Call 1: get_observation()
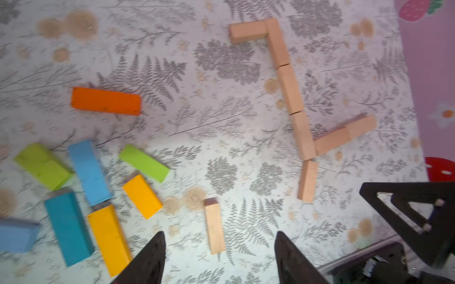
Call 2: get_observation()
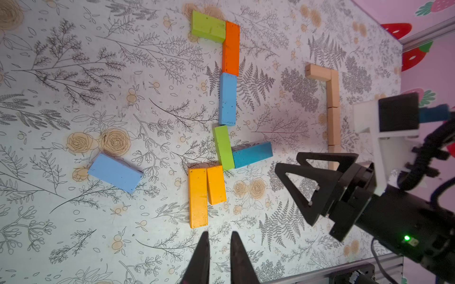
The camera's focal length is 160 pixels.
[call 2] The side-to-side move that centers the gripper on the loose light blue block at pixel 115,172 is 5.6 in to the left.
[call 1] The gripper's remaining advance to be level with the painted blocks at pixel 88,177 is 4.7 in.
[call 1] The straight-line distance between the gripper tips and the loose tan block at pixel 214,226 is 7.2 in.
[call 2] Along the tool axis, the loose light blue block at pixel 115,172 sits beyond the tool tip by 4.5 in.
